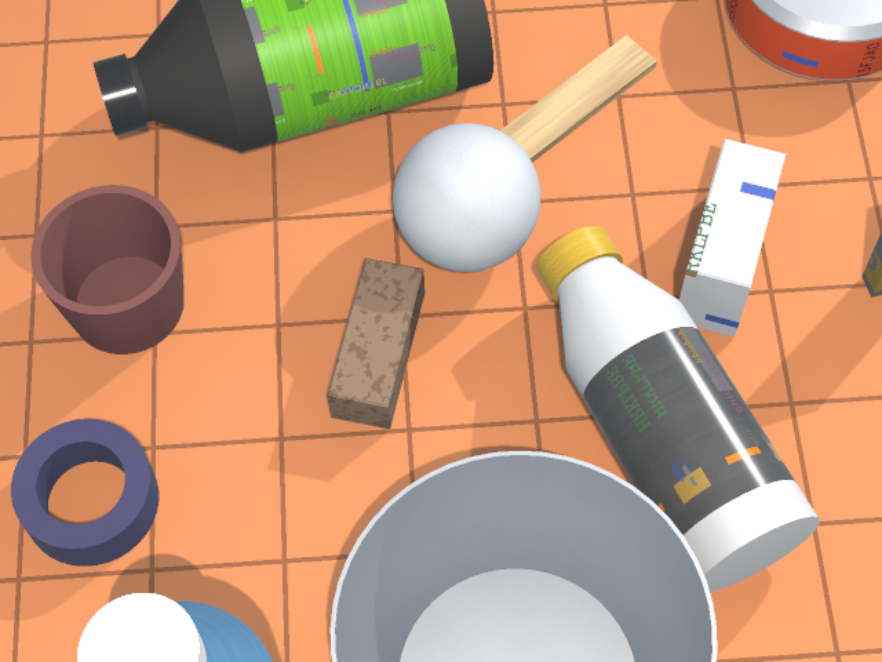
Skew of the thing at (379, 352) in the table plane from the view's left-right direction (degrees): 78
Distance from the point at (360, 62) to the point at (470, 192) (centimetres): 7.3
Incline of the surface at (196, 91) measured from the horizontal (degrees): 59
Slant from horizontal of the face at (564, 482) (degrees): 80
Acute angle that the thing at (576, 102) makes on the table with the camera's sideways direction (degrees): 41
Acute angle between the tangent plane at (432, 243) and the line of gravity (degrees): 13
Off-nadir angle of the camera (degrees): 27
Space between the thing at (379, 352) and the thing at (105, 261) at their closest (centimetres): 6.5
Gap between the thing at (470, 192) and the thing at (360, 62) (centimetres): 2.3
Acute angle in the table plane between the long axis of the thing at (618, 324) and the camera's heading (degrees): 24
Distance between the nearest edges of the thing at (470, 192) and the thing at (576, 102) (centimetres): 1.3
